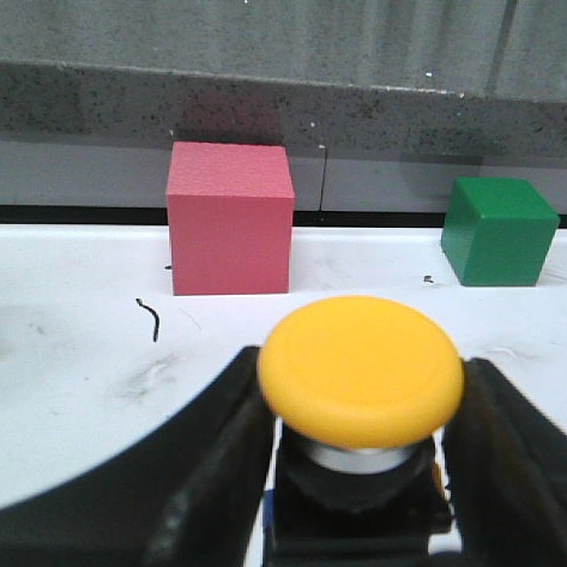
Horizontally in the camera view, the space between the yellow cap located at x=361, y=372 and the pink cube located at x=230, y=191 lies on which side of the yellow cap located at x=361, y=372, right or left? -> Left
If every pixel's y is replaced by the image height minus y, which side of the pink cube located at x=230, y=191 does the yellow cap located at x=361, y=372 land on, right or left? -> Right
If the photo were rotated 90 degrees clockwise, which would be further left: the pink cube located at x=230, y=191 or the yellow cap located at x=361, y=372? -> The yellow cap
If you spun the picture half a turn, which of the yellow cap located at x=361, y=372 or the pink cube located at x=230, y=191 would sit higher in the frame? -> The yellow cap
